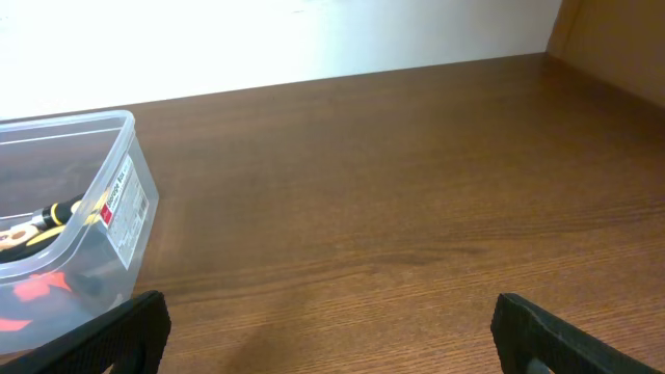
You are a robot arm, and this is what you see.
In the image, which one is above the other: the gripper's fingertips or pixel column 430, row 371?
The gripper's fingertips.
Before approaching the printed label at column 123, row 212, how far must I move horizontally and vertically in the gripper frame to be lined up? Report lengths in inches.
Left 6.5 in, then down 2.3 in.
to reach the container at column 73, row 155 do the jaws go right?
Nope.
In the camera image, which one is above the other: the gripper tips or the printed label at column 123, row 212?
The printed label at column 123, row 212.
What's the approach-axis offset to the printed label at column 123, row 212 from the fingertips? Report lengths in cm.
Approx. 16.2 cm.
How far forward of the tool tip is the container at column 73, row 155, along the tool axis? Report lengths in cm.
Approx. 23.9 cm.
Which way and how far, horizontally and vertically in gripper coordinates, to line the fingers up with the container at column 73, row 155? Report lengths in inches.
Left 10.0 in, then down 1.5 in.
